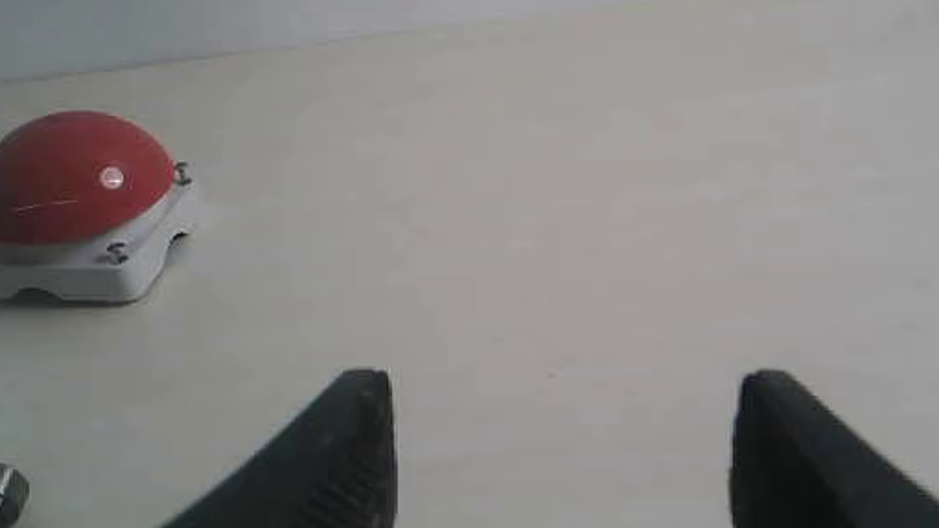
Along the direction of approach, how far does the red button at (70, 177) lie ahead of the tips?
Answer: about 30.6 centimetres
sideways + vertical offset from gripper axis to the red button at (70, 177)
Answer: left: 22.8 centimetres, then down: 7.5 centimetres
